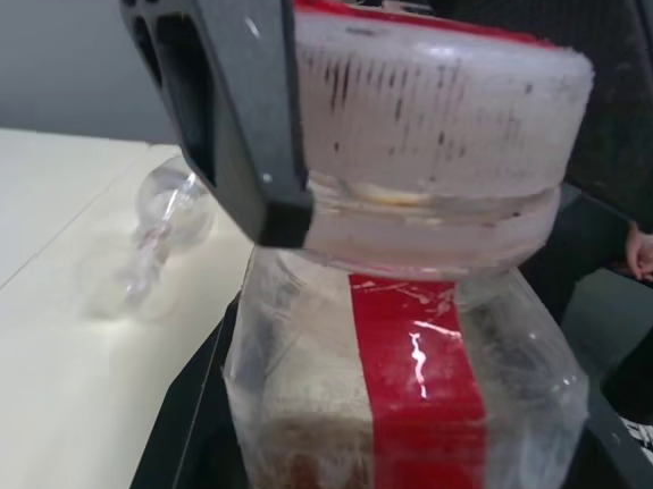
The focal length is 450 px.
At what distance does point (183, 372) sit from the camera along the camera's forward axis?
6.6 cm

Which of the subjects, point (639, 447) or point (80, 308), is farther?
point (80, 308)

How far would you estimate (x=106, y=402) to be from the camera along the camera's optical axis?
267 mm

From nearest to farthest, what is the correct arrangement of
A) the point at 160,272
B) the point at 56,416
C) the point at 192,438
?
the point at 192,438
the point at 56,416
the point at 160,272

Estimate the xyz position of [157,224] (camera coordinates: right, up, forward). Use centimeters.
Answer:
(-15.0, 1.8, 39.6)

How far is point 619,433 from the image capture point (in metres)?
0.060

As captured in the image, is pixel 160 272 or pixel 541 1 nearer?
pixel 541 1

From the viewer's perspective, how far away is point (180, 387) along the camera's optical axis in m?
0.064

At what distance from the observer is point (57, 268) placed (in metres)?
0.363

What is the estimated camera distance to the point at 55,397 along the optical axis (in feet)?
0.872

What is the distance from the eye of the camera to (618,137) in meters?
0.061

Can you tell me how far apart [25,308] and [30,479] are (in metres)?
0.141

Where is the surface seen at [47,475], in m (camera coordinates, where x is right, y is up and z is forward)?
(-0.145, -0.120, 0.227)

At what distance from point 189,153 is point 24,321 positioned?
324mm

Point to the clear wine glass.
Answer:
(174, 204)

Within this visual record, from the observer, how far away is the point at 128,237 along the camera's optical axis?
0.401m

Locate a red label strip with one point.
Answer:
(417, 373)

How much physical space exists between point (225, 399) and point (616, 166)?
0.208 feet

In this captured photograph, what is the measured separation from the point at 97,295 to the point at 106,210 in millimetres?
131
